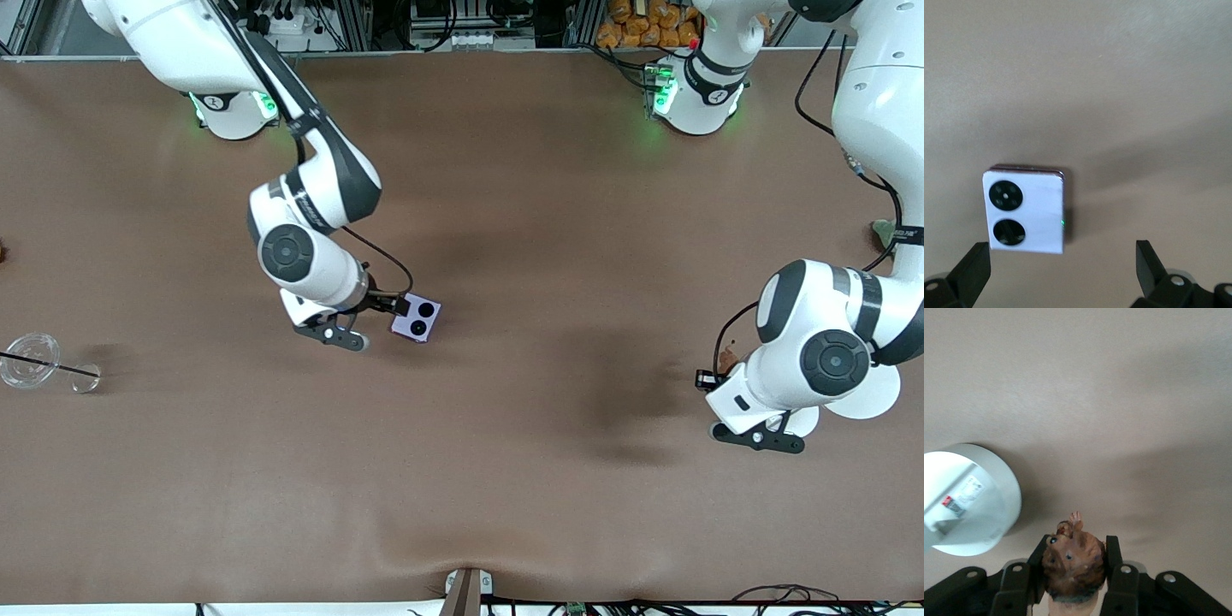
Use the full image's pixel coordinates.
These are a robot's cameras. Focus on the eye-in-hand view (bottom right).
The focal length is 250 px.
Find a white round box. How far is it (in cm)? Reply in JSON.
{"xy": [961, 500], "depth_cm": 26.2}
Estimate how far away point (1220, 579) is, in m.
0.287
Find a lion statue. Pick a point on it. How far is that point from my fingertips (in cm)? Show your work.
Where the fingertips would meet: pixel (1079, 559), depth ≈ 16.4 cm
Lion statue: pixel (1074, 560), depth ≈ 11.9 cm
Forward = object depth - fingertip depth = 11.9 - 16.4 = -4.5 cm
Right of the fingertips ≈ 0.1 cm
Down from the fingertips ≈ -1.6 cm
Total distance = √(forward² + right² + down²) = √((-4.5)² + 0.1² + (-1.6)²) = 4.8 cm
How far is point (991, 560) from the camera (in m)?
0.313
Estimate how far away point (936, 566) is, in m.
0.326
